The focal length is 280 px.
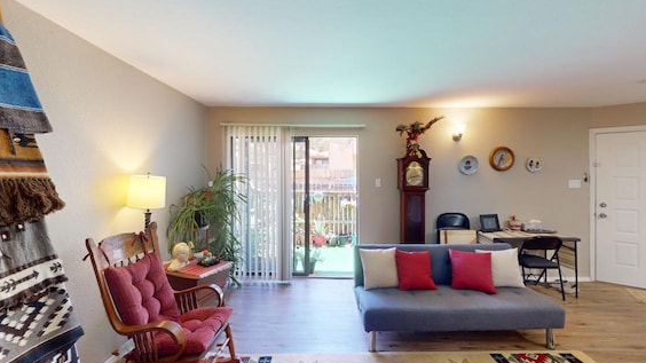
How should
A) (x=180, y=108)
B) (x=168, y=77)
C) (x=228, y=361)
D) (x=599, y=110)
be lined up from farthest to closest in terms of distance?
1. (x=599, y=110)
2. (x=180, y=108)
3. (x=168, y=77)
4. (x=228, y=361)

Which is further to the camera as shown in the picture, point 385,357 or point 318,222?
point 318,222

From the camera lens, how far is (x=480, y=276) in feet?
8.78

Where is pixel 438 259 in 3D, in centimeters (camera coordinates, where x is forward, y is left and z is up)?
(291, -118, -79)

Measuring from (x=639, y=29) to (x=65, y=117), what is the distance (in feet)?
12.2

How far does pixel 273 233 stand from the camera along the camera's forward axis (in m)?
3.94

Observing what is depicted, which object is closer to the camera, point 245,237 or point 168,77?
point 168,77

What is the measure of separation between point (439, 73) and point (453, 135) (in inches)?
62.8

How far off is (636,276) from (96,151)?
20.0ft

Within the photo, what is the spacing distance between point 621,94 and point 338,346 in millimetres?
4221

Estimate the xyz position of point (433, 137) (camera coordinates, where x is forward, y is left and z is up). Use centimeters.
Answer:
(399, -157, 62)

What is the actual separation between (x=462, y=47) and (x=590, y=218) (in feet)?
11.7

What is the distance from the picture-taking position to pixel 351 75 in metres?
2.63

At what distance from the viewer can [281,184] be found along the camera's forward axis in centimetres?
393

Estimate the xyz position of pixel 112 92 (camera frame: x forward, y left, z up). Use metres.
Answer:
(2.22, 1.66, 0.71)

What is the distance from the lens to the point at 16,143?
138cm

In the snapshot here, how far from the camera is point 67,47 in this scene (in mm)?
1811

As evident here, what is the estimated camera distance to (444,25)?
174 centimetres

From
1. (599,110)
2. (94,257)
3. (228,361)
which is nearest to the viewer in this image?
(94,257)

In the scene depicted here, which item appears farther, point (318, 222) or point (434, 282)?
point (318, 222)

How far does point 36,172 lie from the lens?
1441 millimetres

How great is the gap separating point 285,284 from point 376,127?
2495mm

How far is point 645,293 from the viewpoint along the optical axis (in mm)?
3520
